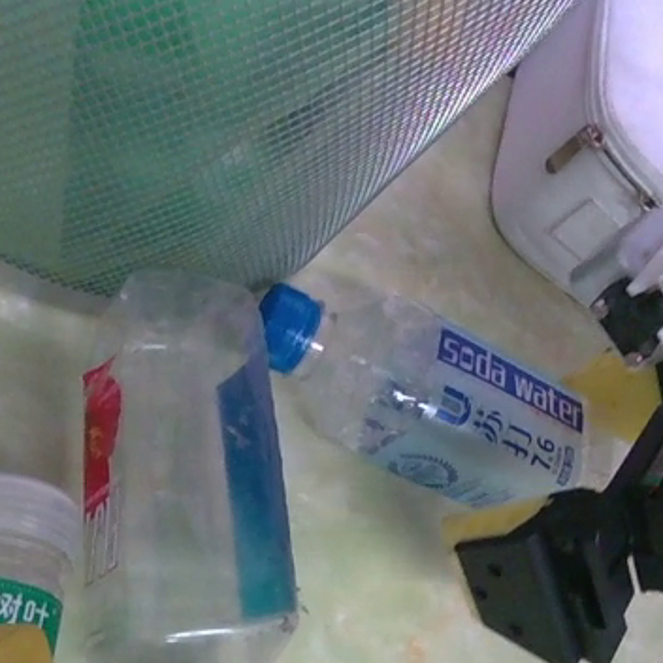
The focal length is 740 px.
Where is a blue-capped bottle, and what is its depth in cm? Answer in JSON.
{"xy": [187, 520], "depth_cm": 21.3}
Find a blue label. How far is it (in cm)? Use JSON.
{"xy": [458, 351], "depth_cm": 29.3}
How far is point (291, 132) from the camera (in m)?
0.202
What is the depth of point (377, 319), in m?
0.293
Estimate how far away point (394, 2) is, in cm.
16.6
